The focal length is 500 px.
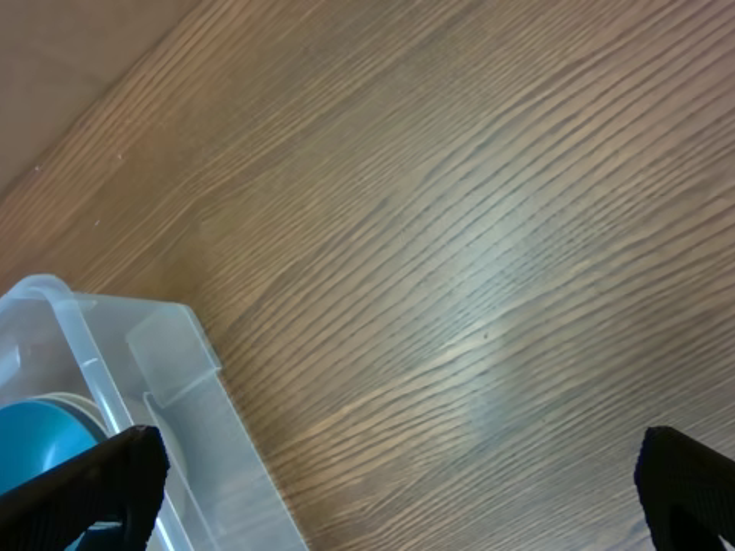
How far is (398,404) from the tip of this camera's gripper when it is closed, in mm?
291

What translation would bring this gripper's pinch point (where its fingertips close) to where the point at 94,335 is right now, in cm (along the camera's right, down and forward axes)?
(-17.6, 0.3, 22.4)

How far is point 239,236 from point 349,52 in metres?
0.177

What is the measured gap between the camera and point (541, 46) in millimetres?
347

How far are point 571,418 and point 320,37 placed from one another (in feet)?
1.157

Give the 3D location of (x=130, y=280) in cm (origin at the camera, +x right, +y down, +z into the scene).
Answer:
(-21.9, 0.5, 47.3)

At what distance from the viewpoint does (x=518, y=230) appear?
0.350 m

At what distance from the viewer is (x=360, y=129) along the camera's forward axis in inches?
15.54

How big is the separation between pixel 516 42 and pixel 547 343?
0.218 m

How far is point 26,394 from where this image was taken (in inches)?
16.06

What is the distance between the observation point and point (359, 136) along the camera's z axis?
39.5 cm

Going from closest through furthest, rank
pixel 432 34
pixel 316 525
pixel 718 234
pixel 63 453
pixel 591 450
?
pixel 718 234 → pixel 591 450 → pixel 432 34 → pixel 316 525 → pixel 63 453

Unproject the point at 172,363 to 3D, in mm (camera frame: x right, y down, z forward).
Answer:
(-172, 78, 449)

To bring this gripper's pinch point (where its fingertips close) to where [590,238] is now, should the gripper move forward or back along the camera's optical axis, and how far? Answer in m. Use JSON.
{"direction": "forward", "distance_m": 0.238}

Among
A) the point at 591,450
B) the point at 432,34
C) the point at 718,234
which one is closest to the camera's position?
the point at 718,234

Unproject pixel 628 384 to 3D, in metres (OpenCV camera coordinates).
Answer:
(0.175, 0.073, 0.322)

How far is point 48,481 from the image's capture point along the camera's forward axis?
0.074 m

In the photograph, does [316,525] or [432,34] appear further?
[316,525]

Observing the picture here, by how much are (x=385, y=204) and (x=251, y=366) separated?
0.579 feet

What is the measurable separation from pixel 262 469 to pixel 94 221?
0.286 m

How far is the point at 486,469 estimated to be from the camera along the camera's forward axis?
1.161 feet

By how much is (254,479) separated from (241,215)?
0.733 ft

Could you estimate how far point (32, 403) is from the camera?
0.374m

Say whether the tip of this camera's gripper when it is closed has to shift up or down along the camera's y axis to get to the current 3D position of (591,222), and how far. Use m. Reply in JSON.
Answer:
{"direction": "up", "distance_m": 0.071}

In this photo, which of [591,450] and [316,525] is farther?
[316,525]

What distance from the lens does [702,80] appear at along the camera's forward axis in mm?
311

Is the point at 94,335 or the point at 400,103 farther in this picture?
the point at 400,103
